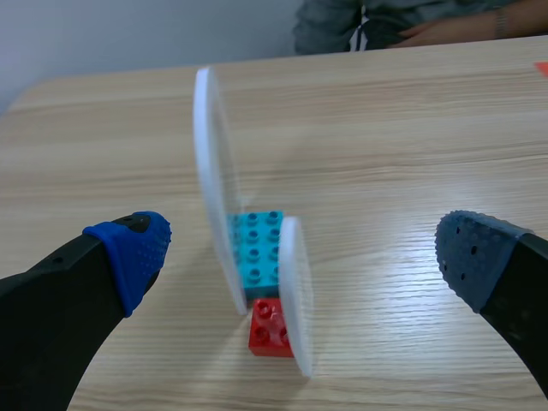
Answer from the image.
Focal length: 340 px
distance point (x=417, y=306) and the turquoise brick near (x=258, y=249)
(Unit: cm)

11.7

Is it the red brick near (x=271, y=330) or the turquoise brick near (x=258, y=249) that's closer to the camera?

red brick

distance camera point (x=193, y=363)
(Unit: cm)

22.0

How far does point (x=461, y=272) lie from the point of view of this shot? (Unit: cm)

9.6

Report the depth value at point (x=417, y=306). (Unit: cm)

22.9

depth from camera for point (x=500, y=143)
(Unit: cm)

31.7

